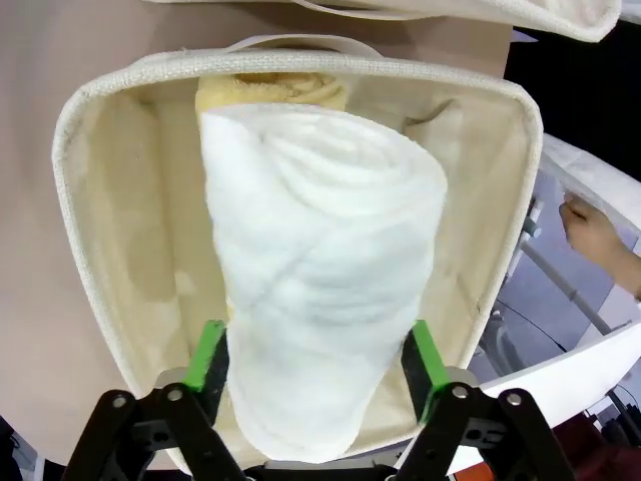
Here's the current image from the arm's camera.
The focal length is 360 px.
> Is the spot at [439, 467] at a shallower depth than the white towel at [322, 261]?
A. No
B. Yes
B
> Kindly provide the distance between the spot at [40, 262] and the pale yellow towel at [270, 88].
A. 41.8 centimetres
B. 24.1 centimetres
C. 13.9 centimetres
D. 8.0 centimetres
B
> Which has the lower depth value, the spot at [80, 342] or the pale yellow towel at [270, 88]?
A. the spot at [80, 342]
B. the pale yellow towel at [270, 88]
B
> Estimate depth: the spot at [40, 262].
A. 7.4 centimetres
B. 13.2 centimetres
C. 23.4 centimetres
C
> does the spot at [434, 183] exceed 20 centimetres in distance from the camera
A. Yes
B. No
B
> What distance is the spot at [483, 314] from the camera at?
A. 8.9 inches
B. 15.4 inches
A
